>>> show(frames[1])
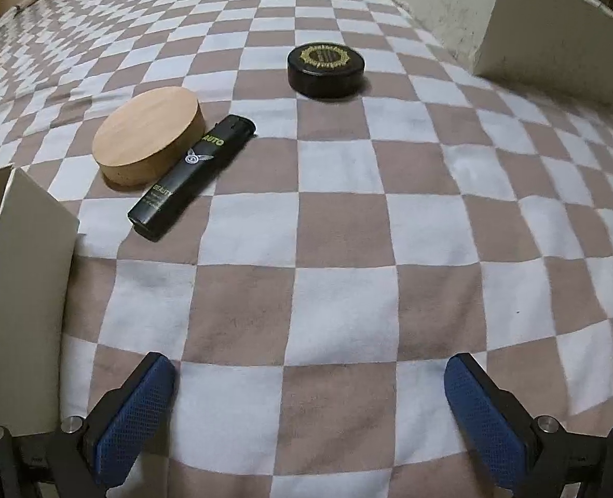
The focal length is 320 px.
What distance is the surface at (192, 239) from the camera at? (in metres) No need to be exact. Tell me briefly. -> Looks like 0.13 meters.
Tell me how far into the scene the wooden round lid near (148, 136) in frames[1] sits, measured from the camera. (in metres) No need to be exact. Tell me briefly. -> Roughly 0.14 meters.
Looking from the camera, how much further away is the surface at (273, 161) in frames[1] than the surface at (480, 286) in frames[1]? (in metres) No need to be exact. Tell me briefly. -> Something like 0.03 meters.
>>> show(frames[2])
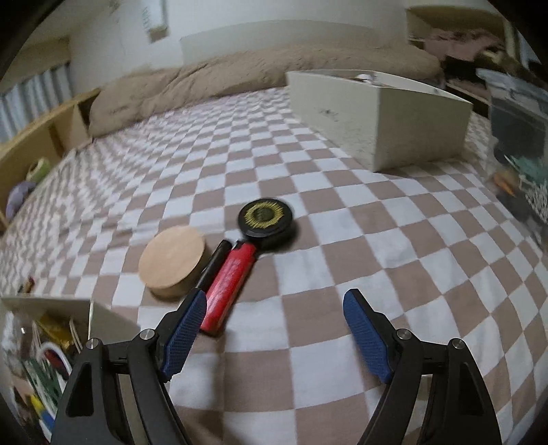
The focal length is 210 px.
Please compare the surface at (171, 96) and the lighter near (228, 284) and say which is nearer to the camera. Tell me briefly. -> I'd say the lighter near (228, 284).
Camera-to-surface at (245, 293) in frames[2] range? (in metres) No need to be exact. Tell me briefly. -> Its depth is about 0.14 meters.
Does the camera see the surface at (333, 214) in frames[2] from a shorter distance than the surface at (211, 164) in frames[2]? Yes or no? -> Yes.
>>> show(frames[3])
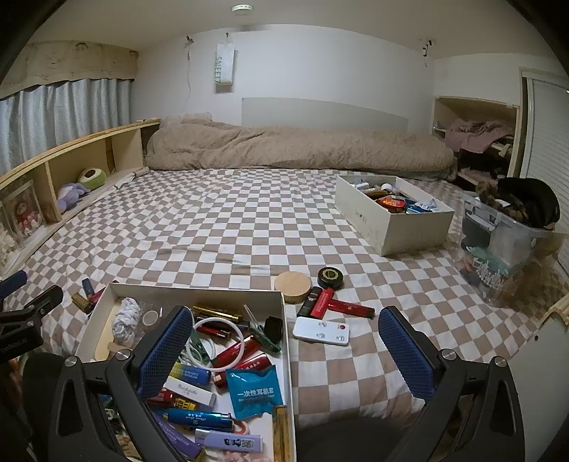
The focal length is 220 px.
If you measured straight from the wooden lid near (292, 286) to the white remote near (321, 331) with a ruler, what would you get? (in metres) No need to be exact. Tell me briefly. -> Approximately 0.10 meters.
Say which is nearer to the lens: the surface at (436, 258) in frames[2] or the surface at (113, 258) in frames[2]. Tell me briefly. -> The surface at (436, 258) in frames[2] is the nearer one.
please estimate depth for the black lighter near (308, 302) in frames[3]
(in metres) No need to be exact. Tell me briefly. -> I'd say 0.35 meters.
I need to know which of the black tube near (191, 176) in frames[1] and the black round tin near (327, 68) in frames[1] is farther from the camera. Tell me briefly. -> That's the black round tin.
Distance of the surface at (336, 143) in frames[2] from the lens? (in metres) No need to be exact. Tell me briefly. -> Looks like 0.30 meters.
